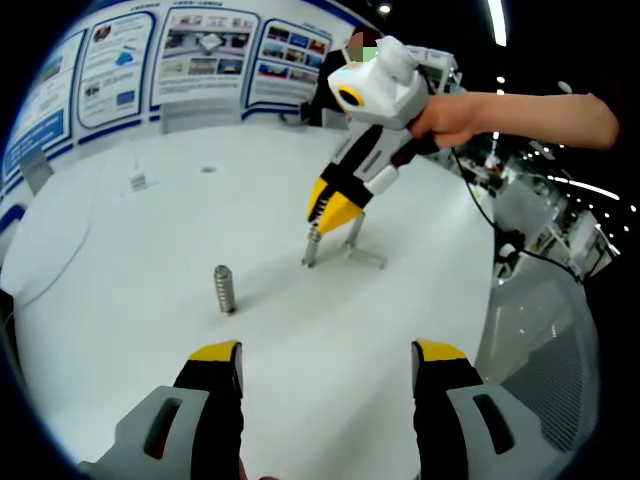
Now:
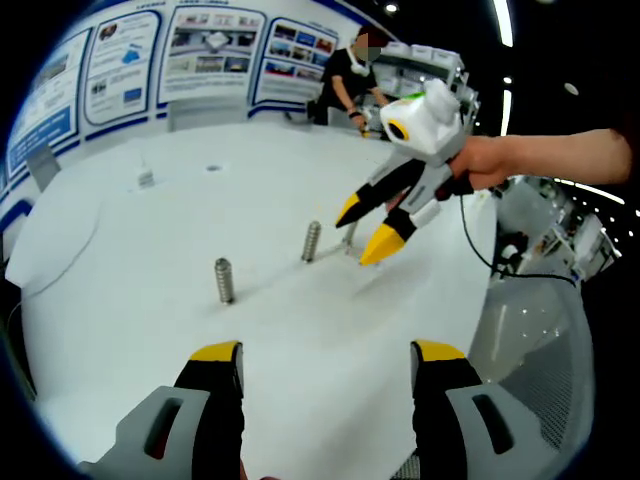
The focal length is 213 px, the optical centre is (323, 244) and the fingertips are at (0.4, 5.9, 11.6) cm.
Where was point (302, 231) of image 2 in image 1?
[303, 235]
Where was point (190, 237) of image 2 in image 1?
[186, 242]
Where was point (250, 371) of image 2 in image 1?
[249, 372]
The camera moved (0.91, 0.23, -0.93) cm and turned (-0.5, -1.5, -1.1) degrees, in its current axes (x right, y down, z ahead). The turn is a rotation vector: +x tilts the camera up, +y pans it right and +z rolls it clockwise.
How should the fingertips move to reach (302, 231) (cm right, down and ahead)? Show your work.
Same point in image 1: (303, 235)
Lens distortion: small
Without the rotation = (303, 235) rotated by (0.5, 1.5, 1.1) degrees = (309, 233)
Disparity in x = 309 - 302 = 7 px, too small to triangulate
Depth ~ 32.2 cm
Right of the camera = (x - centre x) * depth / focal length = (302 - 323) * 32.2 / 213 = -3.2 cm
Down from the camera = (y - centre y) * depth / focal length = (231 - 244) * 32.2 / 213 = -2.0 cm
From the fingertips = (right, down, depth) - fingertips = (-3.2, -2.0, 32.2) - (0.4, 5.9, 11.6) = (-3.6, -7.9, 20.6) cm
Would the fingertips close on that exact spot? no
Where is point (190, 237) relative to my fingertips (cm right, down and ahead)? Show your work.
Same point in image 1: (186, 242)
Lens distortion: too large to triangulate
Depth ~ 25.5 cm
Right of the camera ~ -18.6 cm
Down from the camera ~ -1.0 cm
From the fingertips = (right, down, depth) - fingertips = (-18.6, -1.0, 25.5) - (0.4, 5.9, 11.6) = (-19.0, -6.9, 13.9) cm
Would the fingertips close on that exact spot? no
